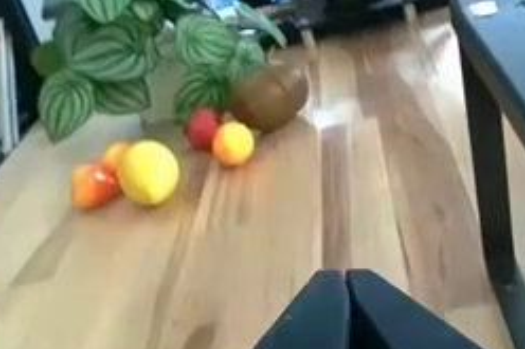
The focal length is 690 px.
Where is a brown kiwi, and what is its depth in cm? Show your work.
Position in the image: (267, 98)
Edges: (256, 72), (288, 122)
Size in pixels = √((288 − 256)² + (122 − 72)²) = 59 px
True size ≈ 4.8 cm
Distance from the camera = focal length × true size ÷ size in pixels = 690 × 4.8 ÷ 59 = 56.1 cm
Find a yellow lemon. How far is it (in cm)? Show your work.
Position in the image: (151, 168)
Edges: (148, 140), (148, 204)
Size in pixels = 204 − 140 = 64 px
True size ≈ 4.7 cm
Distance from the camera = focal length × true size ÷ size in pixels = 690 × 4.7 ÷ 64 = 50.7 cm
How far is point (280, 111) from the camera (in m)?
0.55
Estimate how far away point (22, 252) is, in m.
0.49
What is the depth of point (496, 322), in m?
0.31
